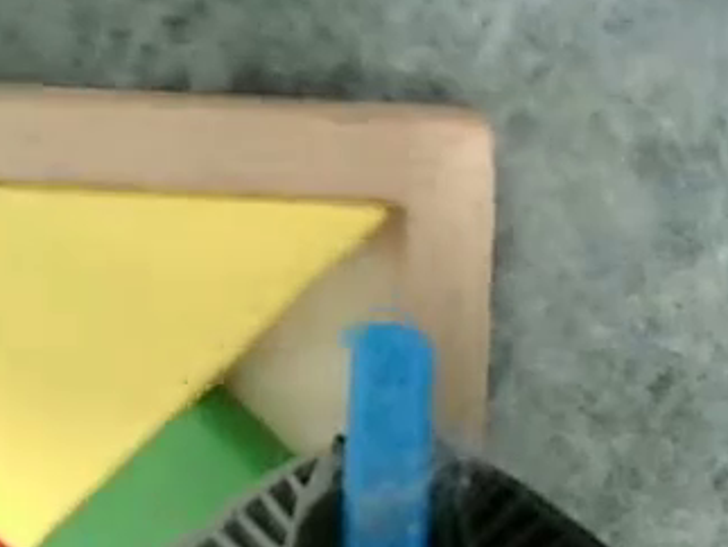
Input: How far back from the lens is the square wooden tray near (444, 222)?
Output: 4.8 inches
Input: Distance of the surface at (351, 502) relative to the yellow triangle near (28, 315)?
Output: 2.0 inches
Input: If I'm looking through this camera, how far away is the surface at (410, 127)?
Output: 4.8 inches
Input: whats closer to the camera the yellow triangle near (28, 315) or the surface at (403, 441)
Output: The surface at (403, 441)
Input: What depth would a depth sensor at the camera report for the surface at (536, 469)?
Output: 5.6 inches
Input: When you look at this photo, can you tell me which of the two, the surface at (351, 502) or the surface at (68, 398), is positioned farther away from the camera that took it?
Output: The surface at (68, 398)
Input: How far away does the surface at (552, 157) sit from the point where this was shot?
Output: 5.2 inches
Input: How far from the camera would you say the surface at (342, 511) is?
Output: 4.5 inches
